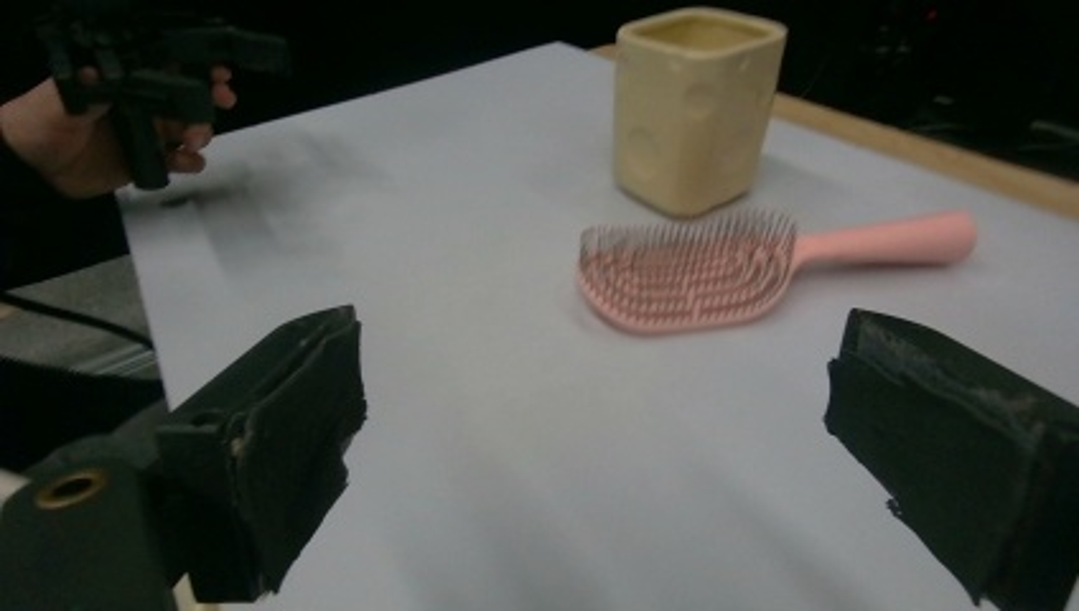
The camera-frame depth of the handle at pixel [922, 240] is 30.6 cm.
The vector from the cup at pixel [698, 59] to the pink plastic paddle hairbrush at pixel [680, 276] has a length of 11.8 cm.
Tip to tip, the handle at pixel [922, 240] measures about 9.6 cm.
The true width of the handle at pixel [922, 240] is 2.3 cm.
